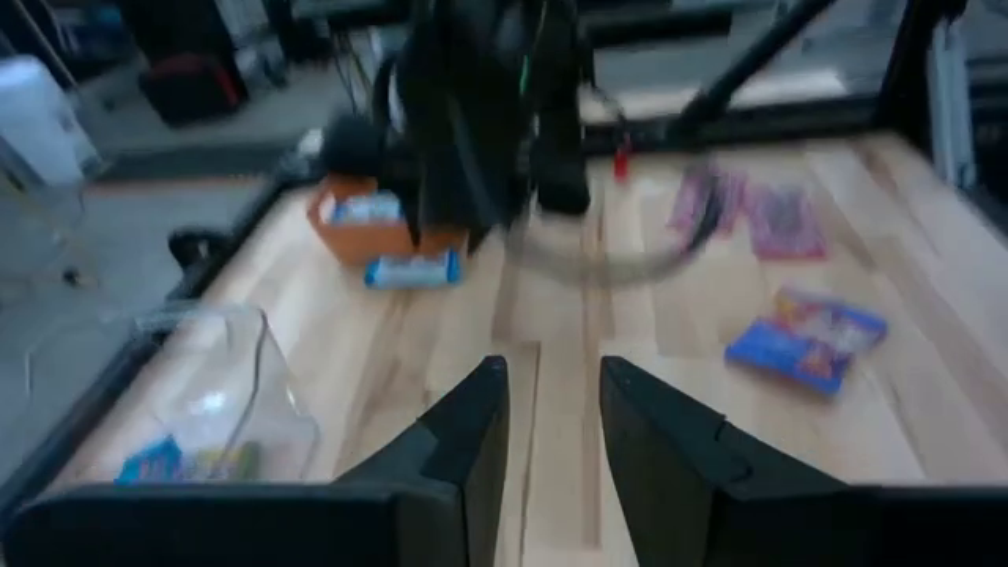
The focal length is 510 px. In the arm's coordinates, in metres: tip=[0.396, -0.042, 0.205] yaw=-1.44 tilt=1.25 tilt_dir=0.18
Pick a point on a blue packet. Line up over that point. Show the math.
Blue packet: pixel (772, 348)
Spot straight below the gripper: below the picture
Offset right in the picture ~ 0.144 m
Offset up in the picture ~ 0.173 m
Picture right, in the arm's axes = (cos(yaw), sin(yaw)) = (cos(-1.44), sin(-1.44)) = (0.130, -0.991)
Picture up, in the arm's axes = (-sin(yaw), cos(yaw)) = (0.991, 0.130)
Move = offset right * picture right + offset up * picture up = 0.144 * (0.130, -0.991) + 0.173 * (0.991, 0.130) = (0.190, -0.120) m
Goal = tip + move = (0.396, -0.042) + (0.190, -0.120) = (0.586, -0.162) m
Length of the move = sqrt(0.190**2 + (-0.120)**2) = 0.225 m
Lined up before moving (within 0.02 m)? 0.225 >= 0.02, so no
